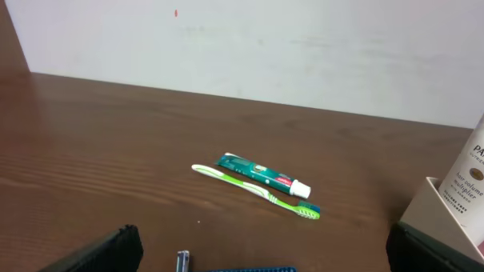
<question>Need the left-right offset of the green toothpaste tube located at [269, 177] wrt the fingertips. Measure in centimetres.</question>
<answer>right 1.5 centimetres</answer>
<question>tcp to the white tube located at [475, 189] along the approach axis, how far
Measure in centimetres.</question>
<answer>12.4 centimetres</answer>
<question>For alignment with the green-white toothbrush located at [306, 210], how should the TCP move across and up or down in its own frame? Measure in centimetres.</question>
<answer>right 6.1 centimetres and down 14.4 centimetres</answer>
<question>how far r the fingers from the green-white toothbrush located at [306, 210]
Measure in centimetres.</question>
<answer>24.1 centimetres</answer>
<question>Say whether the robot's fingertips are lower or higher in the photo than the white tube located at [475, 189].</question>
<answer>lower</answer>
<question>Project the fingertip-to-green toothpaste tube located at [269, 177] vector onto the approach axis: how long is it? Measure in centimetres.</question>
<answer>22.9 centimetres</answer>
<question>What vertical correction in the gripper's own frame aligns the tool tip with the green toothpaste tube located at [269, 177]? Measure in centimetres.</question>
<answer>down 12.4 centimetres</answer>
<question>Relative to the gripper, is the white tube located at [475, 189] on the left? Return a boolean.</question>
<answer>false</answer>
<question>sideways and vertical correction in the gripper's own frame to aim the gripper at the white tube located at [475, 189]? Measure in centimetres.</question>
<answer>right 20.1 centimetres and down 6.8 centimetres</answer>
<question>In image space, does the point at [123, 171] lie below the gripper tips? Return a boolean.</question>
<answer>false</answer>
